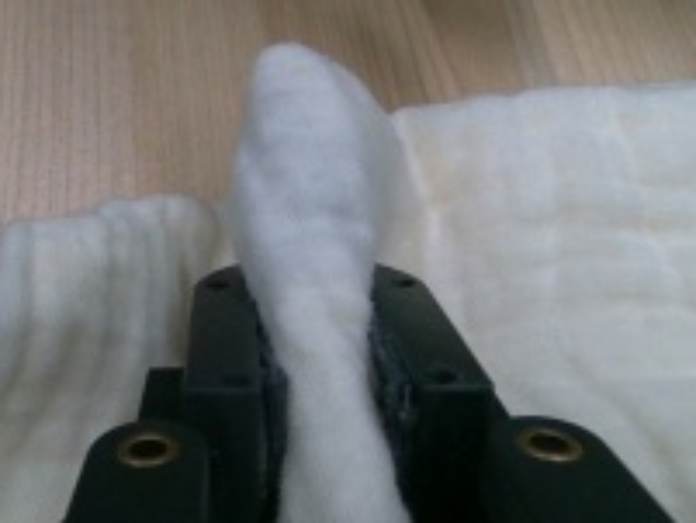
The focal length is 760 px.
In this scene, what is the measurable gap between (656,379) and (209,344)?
0.052 meters

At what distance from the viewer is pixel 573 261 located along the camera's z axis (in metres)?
0.100

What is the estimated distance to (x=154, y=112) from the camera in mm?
135

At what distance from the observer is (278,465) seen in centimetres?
7.3

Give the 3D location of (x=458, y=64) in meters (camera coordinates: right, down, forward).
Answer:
(0.020, -0.037, 0.146)

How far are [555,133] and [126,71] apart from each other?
78mm

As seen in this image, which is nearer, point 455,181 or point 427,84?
point 455,181

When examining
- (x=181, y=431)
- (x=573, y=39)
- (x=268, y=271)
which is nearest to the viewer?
(x=181, y=431)

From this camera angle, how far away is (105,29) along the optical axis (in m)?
0.143

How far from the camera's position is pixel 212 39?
14.4 centimetres

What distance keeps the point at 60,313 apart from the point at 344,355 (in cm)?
3.8

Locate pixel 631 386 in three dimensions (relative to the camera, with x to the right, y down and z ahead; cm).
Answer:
(3.2, 1.4, 9.2)

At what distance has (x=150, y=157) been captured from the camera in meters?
0.130

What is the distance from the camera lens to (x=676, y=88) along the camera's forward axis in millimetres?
134

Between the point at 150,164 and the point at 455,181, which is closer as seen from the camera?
the point at 455,181

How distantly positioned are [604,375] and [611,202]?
0.078 feet

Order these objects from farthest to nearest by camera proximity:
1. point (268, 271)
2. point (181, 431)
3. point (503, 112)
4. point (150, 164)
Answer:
point (150, 164) > point (503, 112) > point (268, 271) > point (181, 431)

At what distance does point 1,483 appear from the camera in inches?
3.24

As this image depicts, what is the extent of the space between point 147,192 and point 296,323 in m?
0.058

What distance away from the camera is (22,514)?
0.081m

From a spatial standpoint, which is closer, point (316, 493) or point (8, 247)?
point (316, 493)

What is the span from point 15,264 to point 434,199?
0.056 meters

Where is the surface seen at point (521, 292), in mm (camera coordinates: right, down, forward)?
(21, 4, 98)
